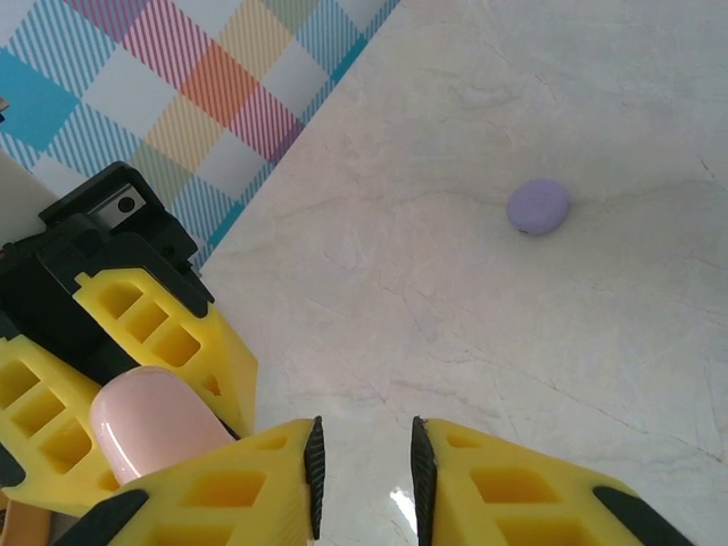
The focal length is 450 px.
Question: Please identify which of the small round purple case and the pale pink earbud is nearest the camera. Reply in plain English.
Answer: It looks like the pale pink earbud is nearer.

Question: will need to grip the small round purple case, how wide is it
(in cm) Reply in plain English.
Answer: I'd say 4.8 cm.

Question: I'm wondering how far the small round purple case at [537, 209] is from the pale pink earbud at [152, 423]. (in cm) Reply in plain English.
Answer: I'd say 33.9 cm.

